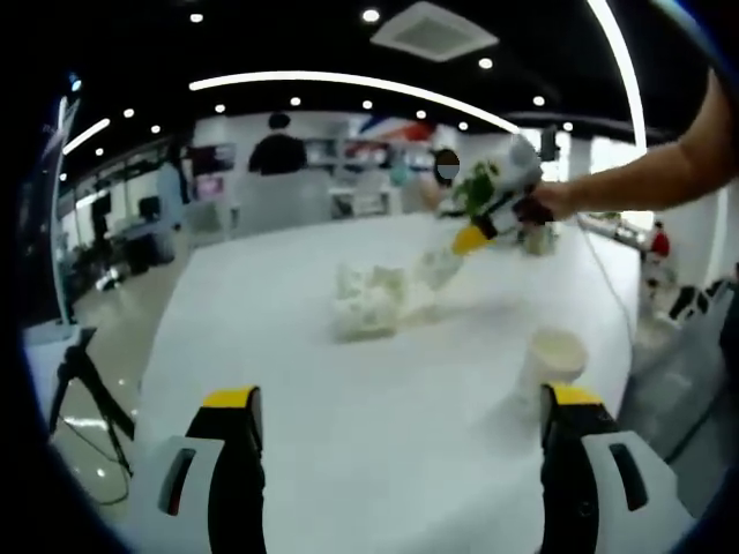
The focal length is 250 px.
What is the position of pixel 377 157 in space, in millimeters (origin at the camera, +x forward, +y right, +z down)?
(5127, -409, -2900)

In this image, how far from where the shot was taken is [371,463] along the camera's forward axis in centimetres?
18.8

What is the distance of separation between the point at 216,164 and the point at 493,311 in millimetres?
3134

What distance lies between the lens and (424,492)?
0.526ft

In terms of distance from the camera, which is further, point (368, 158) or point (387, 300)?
point (368, 158)

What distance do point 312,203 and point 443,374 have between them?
3.369ft

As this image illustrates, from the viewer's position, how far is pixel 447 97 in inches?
143.37

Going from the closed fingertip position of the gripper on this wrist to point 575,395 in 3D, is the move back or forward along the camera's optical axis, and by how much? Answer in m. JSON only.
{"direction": "back", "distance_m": 0.044}

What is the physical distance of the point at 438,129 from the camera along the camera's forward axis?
552.0cm

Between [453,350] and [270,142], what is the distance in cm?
233.0

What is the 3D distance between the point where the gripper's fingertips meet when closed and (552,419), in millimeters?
84

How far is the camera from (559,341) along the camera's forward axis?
215 millimetres

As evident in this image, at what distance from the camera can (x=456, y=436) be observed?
217 mm

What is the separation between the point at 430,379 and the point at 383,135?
19.470 feet

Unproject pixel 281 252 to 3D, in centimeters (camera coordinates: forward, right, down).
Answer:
(72.8, -36.5, -10.2)

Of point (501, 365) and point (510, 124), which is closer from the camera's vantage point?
point (501, 365)

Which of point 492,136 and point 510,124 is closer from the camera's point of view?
point 510,124

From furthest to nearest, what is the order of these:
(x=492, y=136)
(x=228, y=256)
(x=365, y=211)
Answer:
(x=492, y=136) > (x=365, y=211) > (x=228, y=256)

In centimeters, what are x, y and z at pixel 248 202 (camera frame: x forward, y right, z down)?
(90.6, -64.4, -35.9)

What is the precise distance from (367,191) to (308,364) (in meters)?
2.86

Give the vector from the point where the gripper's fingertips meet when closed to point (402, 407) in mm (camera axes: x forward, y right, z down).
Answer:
(129, 11, 90)

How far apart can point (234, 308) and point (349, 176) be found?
5.21 m

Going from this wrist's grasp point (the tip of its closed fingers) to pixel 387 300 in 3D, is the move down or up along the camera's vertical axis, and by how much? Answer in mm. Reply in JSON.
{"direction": "up", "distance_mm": 26}

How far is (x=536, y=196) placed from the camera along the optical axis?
0.30 m

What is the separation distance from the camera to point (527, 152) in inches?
10.65

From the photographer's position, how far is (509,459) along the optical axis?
182 mm

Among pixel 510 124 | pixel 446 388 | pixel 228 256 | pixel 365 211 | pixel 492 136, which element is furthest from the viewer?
pixel 492 136
